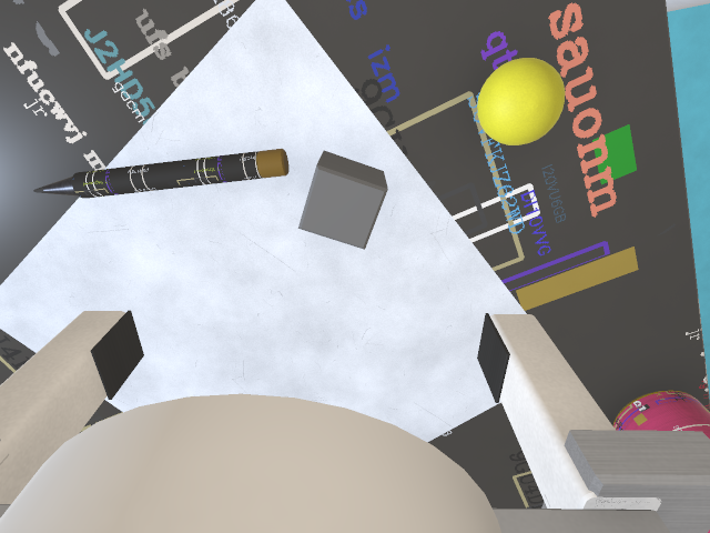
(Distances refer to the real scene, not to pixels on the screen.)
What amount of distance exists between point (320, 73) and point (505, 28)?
0.10 metres

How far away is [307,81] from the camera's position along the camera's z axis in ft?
0.69

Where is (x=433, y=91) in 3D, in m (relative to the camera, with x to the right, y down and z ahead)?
(0.042, -0.093, 0.211)

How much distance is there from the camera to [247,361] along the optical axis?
292 mm

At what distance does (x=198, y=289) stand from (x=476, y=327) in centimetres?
19.3

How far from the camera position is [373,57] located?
0.669ft

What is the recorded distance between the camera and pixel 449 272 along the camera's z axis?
258mm

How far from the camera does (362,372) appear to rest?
295mm

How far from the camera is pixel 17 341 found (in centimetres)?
28.7

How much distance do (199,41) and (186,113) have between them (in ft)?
0.12

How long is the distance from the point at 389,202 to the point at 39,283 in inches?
9.46

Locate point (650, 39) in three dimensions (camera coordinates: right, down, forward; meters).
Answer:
(0.149, -0.115, 0.199)

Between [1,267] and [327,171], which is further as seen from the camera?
[1,267]

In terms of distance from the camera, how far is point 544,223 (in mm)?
243

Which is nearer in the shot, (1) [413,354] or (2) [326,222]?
(2) [326,222]

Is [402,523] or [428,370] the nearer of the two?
[402,523]

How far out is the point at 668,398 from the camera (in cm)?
28.8
